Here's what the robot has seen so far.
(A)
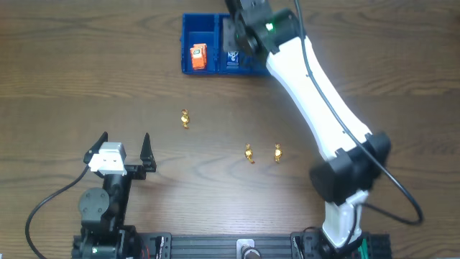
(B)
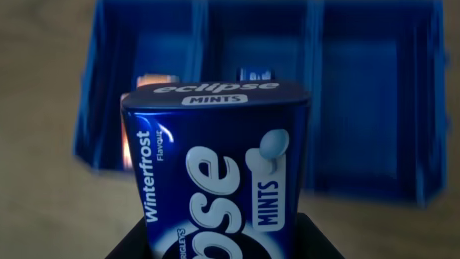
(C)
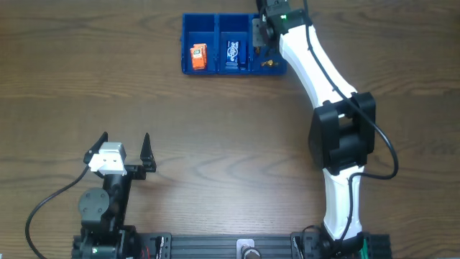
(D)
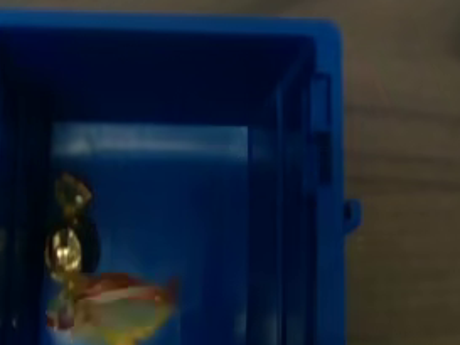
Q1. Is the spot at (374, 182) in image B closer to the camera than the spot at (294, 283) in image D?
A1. nope

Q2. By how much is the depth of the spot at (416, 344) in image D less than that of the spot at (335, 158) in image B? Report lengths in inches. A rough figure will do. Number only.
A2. 3

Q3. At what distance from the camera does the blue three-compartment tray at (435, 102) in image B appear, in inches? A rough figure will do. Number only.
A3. 10

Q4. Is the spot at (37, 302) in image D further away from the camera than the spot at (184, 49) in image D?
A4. yep

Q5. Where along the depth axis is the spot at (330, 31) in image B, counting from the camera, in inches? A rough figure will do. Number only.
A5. 13

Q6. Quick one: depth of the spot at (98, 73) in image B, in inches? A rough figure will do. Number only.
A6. 11

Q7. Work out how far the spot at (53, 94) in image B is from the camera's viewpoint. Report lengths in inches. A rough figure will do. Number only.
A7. 15

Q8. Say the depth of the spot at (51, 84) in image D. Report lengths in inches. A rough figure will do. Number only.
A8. 7

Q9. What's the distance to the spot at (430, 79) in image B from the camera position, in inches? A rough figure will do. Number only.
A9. 10

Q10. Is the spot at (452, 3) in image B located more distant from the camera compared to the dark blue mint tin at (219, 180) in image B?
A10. yep

